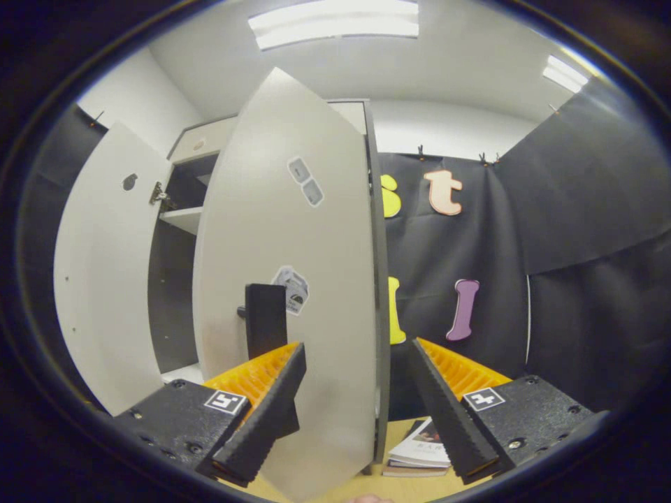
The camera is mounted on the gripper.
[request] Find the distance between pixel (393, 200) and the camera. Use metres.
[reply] ~0.896 m
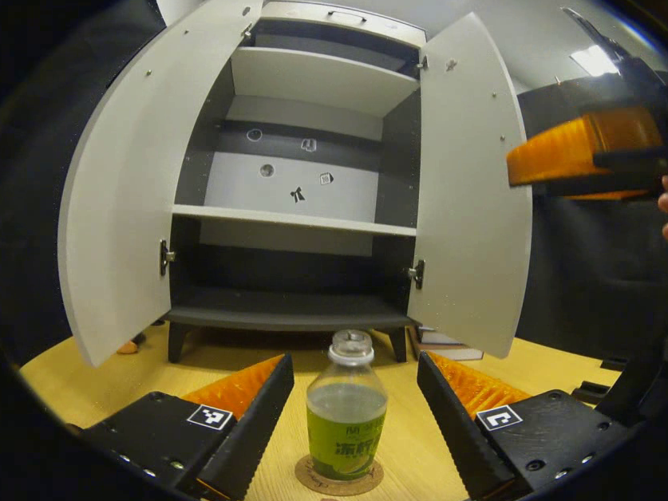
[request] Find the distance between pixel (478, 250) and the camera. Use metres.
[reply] ~0.306 m
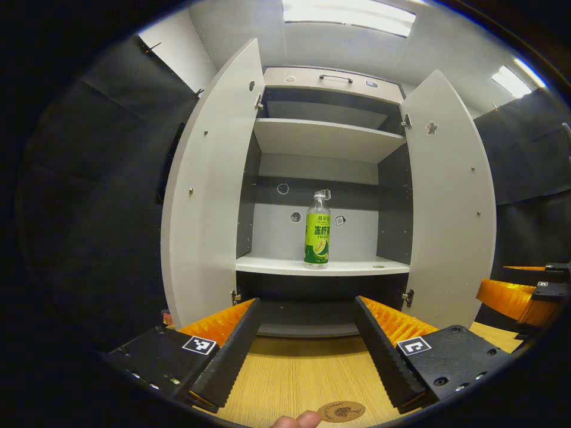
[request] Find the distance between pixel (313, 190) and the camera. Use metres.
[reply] ~0.682 m
